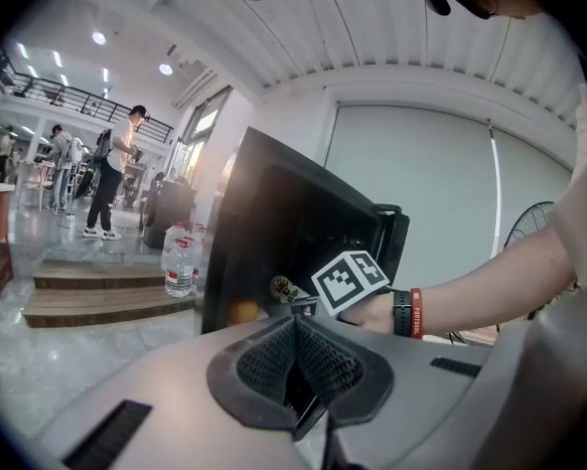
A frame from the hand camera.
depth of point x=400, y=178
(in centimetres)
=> 129.3 centimetres
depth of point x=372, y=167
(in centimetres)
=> 143.3 centimetres
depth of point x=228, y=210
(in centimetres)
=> 18.6 centimetres
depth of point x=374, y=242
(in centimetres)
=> 37.5 centimetres
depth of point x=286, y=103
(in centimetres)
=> 179.2 centimetres
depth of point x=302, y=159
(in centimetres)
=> 22.9 centimetres
